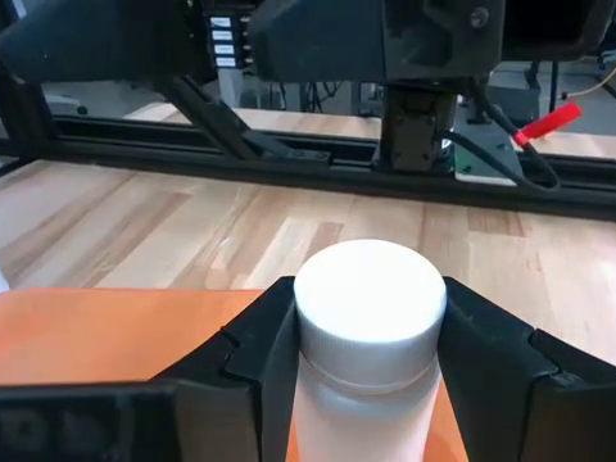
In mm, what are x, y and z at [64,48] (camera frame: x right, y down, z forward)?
(-68, -52, 121)

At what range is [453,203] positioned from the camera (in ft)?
1.046

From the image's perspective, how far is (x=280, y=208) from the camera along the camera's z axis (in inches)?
12.84

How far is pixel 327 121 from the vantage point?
0.481 meters

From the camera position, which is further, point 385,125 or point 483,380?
point 385,125

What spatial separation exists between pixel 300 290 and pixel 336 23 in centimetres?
6.0

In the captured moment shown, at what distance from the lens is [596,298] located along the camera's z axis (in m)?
0.227

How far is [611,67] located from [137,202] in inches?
168.24

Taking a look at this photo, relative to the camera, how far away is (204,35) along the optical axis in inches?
6.61

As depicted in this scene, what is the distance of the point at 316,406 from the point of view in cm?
10.3

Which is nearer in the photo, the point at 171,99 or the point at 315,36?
the point at 315,36

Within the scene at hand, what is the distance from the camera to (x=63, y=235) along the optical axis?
307 mm

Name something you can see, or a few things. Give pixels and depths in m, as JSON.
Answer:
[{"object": "white cap", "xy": [368, 298], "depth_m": 0.096}]

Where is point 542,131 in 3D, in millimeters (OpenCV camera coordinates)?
(171, -73, 294)

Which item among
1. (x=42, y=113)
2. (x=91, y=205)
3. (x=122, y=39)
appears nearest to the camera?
(x=122, y=39)

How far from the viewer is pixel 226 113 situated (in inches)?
13.51

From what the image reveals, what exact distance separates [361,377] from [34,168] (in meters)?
0.421

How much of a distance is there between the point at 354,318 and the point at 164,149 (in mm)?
341
